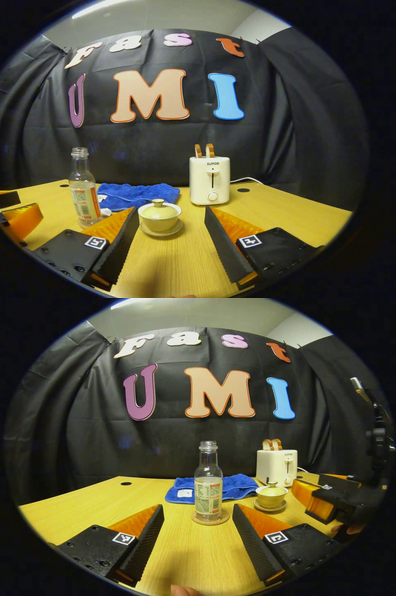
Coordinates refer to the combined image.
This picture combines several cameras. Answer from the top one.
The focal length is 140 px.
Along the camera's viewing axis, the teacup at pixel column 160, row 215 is 9 in out.
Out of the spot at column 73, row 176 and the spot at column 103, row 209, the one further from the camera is the spot at column 103, row 209.
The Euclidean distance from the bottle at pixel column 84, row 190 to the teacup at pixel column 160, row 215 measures 7 in.
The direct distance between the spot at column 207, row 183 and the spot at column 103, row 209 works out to 13 in.
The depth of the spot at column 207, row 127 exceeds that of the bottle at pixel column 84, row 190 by 18 in.
